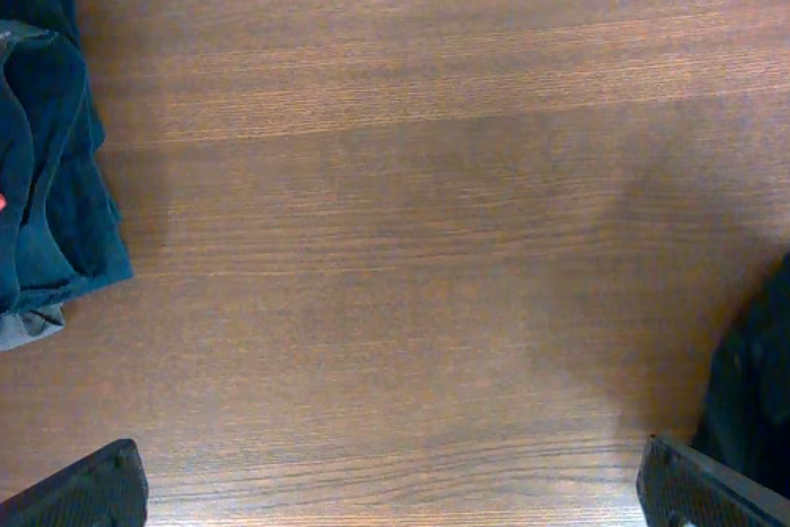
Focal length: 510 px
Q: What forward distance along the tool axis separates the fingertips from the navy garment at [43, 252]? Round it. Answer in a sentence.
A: Looking down the gripper's axis, the fingertips are behind the navy garment at [43, 252] by 23 centimetres.
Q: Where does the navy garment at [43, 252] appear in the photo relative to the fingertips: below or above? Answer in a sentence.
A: The navy garment at [43, 252] appears above the fingertips in the photo.
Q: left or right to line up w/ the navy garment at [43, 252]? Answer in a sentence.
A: Relative to the gripper, the navy garment at [43, 252] is on the left.
